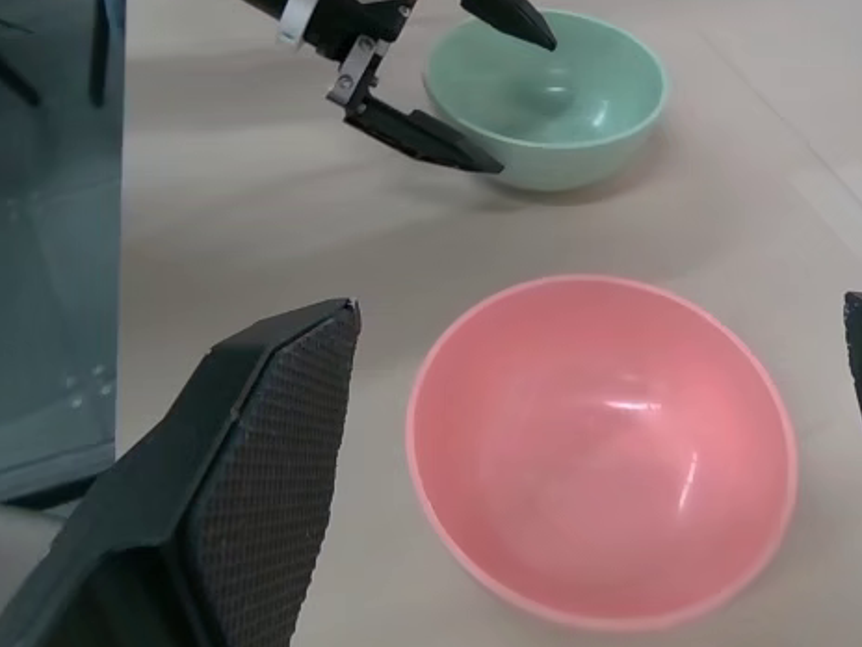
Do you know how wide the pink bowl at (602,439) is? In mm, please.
133 millimeters.
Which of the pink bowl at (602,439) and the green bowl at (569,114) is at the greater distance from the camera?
The green bowl.
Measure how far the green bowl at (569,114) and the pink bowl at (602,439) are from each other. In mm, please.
208 millimeters.
